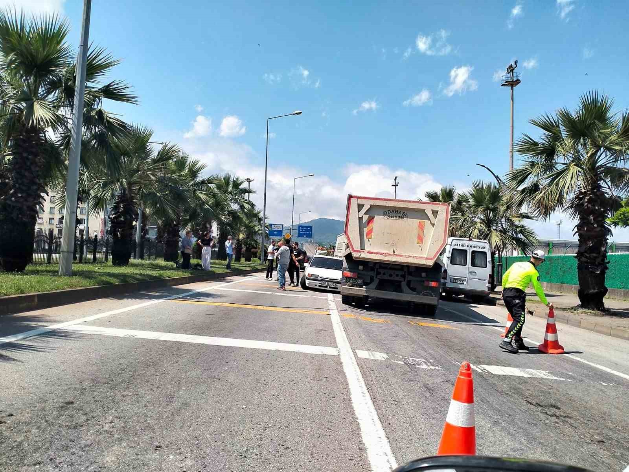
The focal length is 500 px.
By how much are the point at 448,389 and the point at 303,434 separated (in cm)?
222

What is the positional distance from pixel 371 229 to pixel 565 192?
597cm

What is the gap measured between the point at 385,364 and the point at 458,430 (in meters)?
3.34

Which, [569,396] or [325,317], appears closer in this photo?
[569,396]

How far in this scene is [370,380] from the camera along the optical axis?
18.5 ft

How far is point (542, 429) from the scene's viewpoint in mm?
4316

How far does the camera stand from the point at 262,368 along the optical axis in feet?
19.3

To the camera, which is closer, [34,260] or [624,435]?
[624,435]

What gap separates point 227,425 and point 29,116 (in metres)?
11.7

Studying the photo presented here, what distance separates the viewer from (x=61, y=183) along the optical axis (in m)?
17.7

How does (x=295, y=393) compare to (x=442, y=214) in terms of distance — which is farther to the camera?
(x=442, y=214)

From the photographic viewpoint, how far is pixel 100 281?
12859mm

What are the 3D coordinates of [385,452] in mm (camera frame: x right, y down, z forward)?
(507, 1553, 3586)

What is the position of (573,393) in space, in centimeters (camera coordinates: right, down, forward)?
(297, 180, 571)

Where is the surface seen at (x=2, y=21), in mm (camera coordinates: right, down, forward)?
(-8169, -5599, 13047)

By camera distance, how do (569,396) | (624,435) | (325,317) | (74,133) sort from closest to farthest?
(624,435) < (569,396) < (325,317) < (74,133)

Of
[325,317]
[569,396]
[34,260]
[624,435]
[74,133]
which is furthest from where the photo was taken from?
[34,260]

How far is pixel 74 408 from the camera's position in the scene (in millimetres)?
4082

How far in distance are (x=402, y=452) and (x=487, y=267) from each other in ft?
54.8

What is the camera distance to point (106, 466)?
3125 millimetres

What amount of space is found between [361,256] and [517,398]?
7.82 m

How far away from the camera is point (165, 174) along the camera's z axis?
76.8 ft

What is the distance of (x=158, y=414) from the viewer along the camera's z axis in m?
4.10
